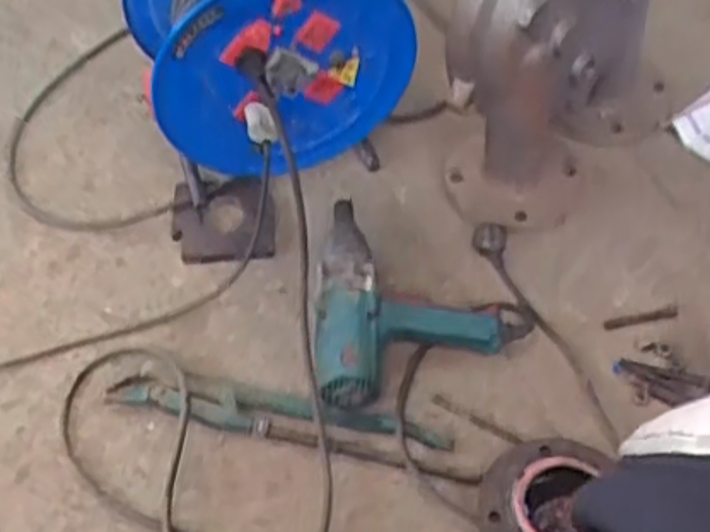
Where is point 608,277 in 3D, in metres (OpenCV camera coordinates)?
(0.301, 0.013, 1.159)

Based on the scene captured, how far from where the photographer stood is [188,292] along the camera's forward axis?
114.5 centimetres

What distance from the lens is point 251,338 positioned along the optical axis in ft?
3.761

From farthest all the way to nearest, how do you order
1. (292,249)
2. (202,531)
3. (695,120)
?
(695,120), (292,249), (202,531)

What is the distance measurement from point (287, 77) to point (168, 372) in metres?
0.365

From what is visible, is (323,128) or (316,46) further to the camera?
(323,128)

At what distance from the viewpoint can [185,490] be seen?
3.366ft

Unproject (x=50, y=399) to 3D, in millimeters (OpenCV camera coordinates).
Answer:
(-340, 149, 1082)

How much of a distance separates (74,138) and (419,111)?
491mm

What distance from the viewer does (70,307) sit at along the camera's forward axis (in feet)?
3.834

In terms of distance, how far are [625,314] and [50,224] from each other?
0.732 metres

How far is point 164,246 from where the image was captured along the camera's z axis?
120.7 cm

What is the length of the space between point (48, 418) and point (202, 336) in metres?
0.192

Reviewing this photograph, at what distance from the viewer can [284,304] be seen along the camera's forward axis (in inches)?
46.39

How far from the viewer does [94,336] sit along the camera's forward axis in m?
1.149

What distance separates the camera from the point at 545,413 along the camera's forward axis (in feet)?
3.447

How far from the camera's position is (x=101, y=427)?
1.061 meters

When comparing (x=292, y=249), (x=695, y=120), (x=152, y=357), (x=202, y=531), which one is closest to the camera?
(x=202, y=531)

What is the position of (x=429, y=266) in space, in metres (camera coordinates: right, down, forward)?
(0.094, 0.001, 1.239)

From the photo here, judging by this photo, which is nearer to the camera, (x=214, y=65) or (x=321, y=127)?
(x=214, y=65)

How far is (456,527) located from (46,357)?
0.506 metres

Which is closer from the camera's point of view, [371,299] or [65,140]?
[371,299]

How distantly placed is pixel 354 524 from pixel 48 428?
13.97 inches
